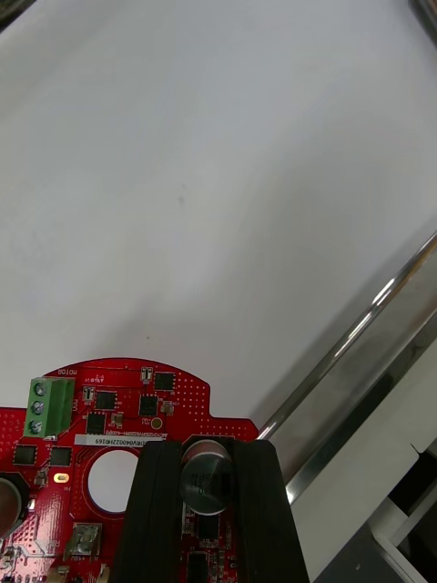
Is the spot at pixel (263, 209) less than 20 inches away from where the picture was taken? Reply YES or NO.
YES
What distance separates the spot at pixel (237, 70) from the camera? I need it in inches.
~6.6 inches
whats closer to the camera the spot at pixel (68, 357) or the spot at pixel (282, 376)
the spot at pixel (68, 357)
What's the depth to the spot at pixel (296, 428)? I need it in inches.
~7.2 inches
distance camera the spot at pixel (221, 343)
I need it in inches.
~7.1 inches
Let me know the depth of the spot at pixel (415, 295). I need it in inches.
~7.1 inches
